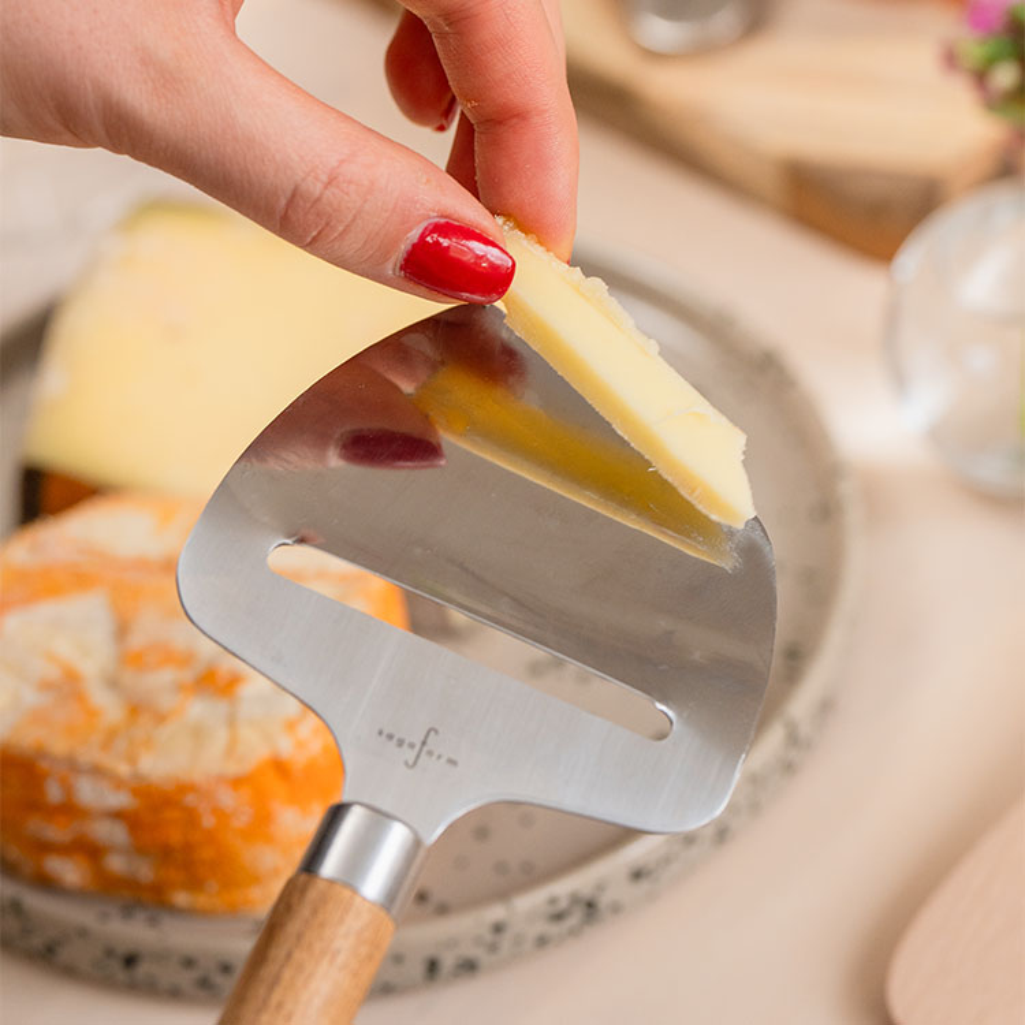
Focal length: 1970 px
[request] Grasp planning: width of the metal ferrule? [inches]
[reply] 0.6
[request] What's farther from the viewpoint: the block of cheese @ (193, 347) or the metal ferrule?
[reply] block of cheese
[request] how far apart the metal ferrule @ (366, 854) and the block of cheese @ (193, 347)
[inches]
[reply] 7.4
